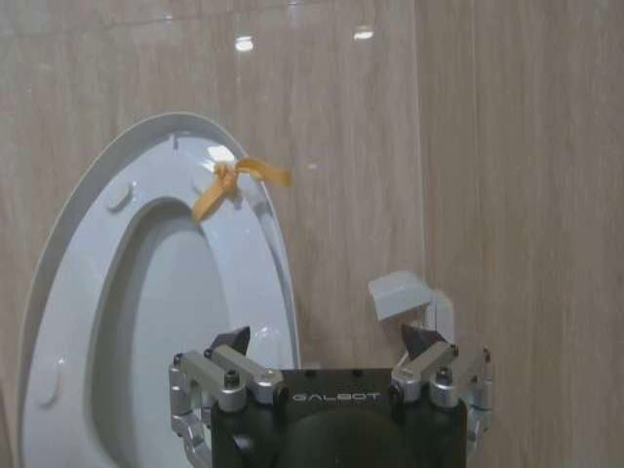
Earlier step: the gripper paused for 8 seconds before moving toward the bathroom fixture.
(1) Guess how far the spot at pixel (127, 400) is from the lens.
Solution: 17.6 in.
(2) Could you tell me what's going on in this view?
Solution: A robot gripper with silver linkages and dark fingertips is near a white toilet seat and lid. A strip of orange ribbon is tied to the seat, and a small white fixture sits to the right. The surface behind is glossy beige with a wood-like grain.
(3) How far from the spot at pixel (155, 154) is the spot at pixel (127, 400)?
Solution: 10.6 in.
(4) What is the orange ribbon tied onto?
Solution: The white toilet seat
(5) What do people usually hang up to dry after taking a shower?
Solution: A towel
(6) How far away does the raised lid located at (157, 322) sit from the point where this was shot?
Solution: 18.0 in.
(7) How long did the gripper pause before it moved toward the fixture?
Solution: It paused for 8 seconds.
